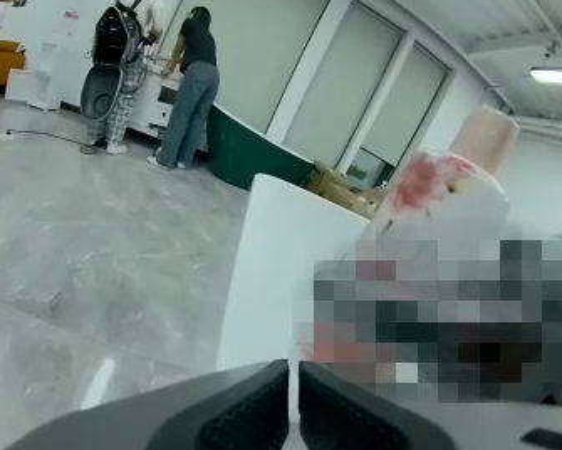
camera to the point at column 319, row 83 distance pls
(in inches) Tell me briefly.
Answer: The camera is separated from the point at column 319, row 83 by 117.8 inches.
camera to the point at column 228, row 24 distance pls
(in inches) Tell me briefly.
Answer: The camera is separated from the point at column 228, row 24 by 104.3 inches.
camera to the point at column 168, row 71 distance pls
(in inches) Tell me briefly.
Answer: The camera is separated from the point at column 168, row 71 by 88.0 inches.
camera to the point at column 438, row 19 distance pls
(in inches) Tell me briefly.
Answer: The camera is separated from the point at column 438, row 19 by 94.4 inches.
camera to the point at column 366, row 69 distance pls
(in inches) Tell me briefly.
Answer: The camera is separated from the point at column 366, row 69 by 115.8 inches.
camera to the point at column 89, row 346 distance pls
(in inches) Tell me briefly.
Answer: The camera is separated from the point at column 89, row 346 by 25.1 inches.
